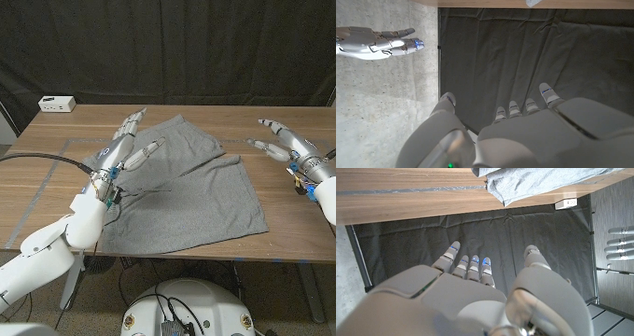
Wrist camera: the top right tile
Camera-to-surface at (375, 53) range?
29.9 cm
Please tell me the depth of the surface at (378, 60) as seen from the camera.
73.9 cm
So how far away from us is the surface at (421, 93) in this picture?
104.4 cm
How much further away from here is the surface at (399, 29) than the surface at (481, 11)?
10.4 cm
Estimate the distance from the camera to the surface at (577, 92).
50.8 cm
How far would I have to move to get from the surface at (536, 87) to the surface at (421, 93) in a straight line?
99.5 cm
How far does the surface at (536, 87) lie from the point of view of this shot?
59.3 cm
